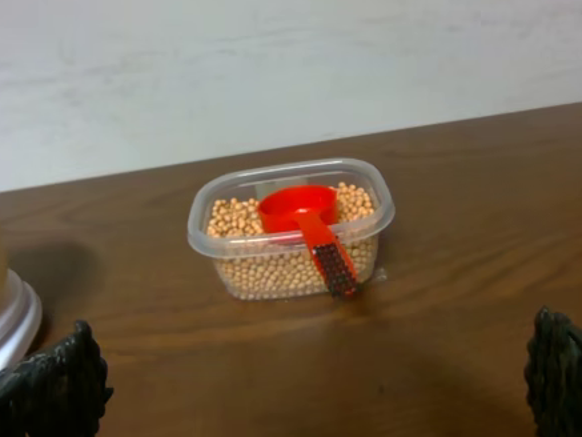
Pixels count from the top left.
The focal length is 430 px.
Camera-to-point at x=240, y=201 range? 39.5 centimetres
So how far away from us is the point at x=83, y=111 in this picture? 56.7 centimetres
Estimate the extra distance from the camera to the point at x=549, y=41 compared with the point at x=249, y=277. 25.2 centimetres
Estimate how far from the lens the point at x=438, y=131 is. 60.2 centimetres
depth from camera for the point at x=464, y=115 62.5 centimetres
